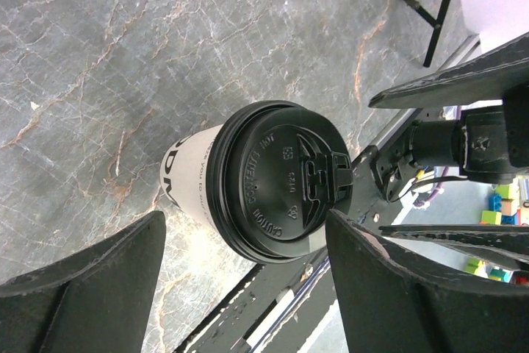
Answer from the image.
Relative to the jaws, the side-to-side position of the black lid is 2 cm right.
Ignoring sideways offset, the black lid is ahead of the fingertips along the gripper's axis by 2 cm.
